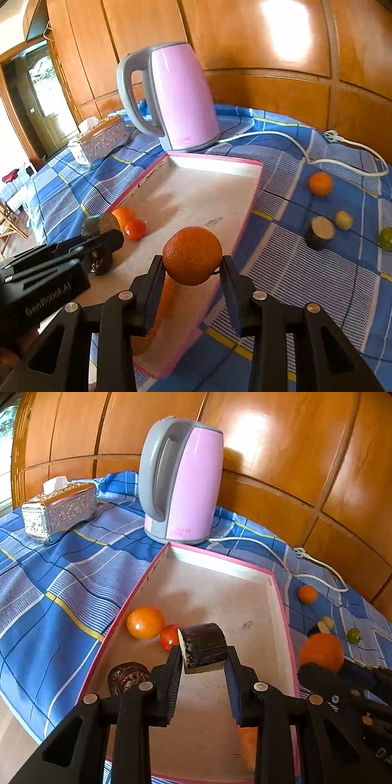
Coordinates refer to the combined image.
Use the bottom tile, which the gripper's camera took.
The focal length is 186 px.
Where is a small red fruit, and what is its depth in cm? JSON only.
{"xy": [169, 637], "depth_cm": 17.3}
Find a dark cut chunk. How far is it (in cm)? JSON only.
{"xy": [203, 647], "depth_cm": 10.2}
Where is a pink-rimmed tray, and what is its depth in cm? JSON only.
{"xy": [244, 603], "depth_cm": 27.0}
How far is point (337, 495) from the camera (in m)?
0.34
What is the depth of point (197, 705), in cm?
15.3
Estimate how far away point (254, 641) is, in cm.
22.4
